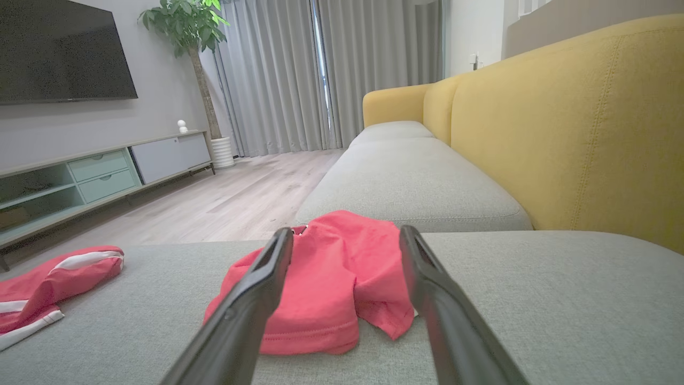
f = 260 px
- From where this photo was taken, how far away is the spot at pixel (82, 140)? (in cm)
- The photo places the spot at pixel (82, 140) at a depth of 197.2 cm.
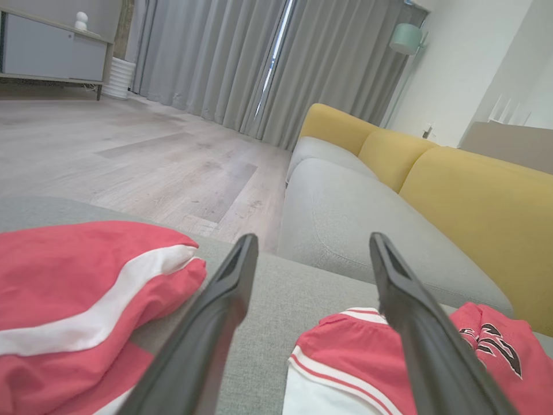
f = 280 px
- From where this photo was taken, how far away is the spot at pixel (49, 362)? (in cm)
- The photo places the spot at pixel (49, 362) at a depth of 16.1 cm.
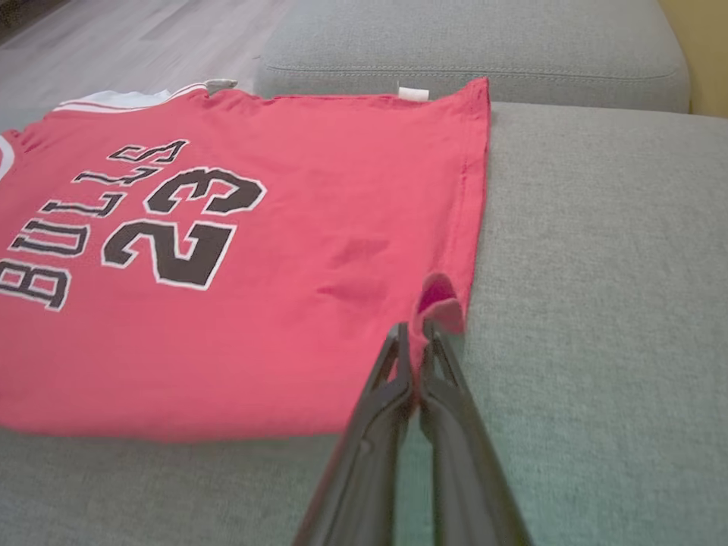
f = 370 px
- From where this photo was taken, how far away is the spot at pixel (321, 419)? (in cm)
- The photo places the spot at pixel (321, 419) at a depth of 15.5 cm.
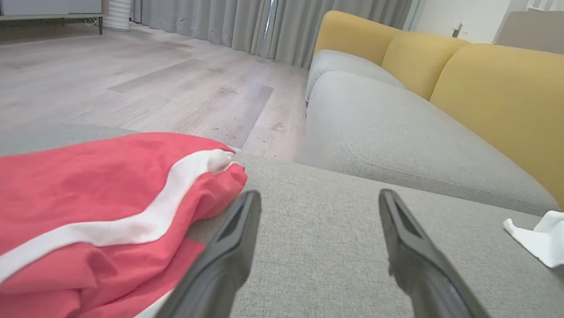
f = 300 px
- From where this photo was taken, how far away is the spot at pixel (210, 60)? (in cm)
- The photo places the spot at pixel (210, 60) at a depth of 267.9 cm.
